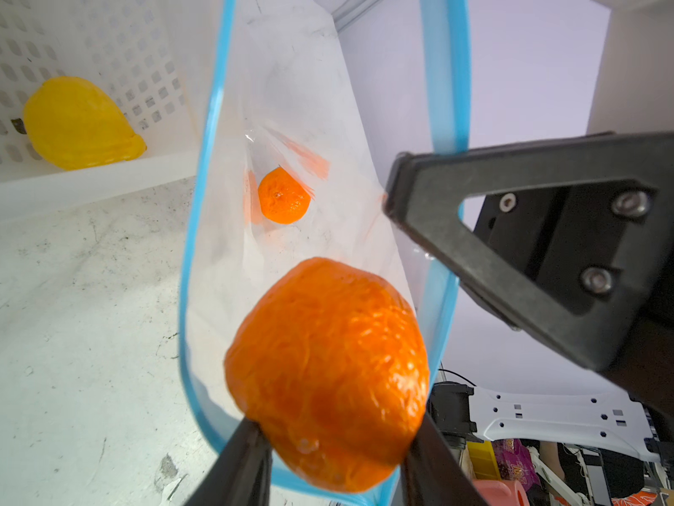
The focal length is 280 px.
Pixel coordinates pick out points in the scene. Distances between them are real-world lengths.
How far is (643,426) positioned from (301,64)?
25.83 inches

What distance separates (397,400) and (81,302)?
232 mm

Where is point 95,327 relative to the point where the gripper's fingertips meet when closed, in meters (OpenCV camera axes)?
(-0.170, -0.001, 0.107)

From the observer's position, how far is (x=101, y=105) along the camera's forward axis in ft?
0.579

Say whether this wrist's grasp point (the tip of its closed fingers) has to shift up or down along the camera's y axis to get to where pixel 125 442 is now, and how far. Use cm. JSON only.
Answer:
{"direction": "down", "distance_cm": 7.7}

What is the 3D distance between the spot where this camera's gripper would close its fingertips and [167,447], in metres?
0.209

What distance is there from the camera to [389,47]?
25.66 inches

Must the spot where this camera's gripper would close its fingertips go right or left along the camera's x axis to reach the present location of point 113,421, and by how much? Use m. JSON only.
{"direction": "left", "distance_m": 0.157}

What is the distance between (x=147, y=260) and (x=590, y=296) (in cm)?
27.9

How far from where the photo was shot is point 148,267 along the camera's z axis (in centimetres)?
23.7

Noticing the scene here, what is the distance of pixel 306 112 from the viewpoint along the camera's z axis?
0.478 meters

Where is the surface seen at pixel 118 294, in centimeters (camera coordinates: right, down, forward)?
(-16.6, 2.9, 21.6)

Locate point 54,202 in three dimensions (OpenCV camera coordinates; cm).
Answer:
(-11.6, -1.9, 11.6)

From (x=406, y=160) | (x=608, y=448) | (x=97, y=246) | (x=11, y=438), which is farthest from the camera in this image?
(x=608, y=448)

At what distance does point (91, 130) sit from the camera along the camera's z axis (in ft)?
0.570

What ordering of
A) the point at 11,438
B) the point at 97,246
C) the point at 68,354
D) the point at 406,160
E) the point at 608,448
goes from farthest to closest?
1. the point at 608,448
2. the point at 97,246
3. the point at 68,354
4. the point at 11,438
5. the point at 406,160

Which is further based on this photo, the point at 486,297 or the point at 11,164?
the point at 11,164

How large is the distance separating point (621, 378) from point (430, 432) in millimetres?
62

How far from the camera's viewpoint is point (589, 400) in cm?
35.9

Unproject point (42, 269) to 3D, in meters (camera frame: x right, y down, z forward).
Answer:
(-0.192, 0.010, 0.185)

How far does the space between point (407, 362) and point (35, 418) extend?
23.2 centimetres

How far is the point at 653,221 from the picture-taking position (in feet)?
0.253

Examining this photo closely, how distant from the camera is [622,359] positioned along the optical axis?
0.279 feet

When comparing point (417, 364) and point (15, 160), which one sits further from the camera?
point (15, 160)

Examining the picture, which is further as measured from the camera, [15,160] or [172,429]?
[172,429]

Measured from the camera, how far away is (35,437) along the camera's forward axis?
0.170 metres

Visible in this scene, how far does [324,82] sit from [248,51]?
0.653 ft
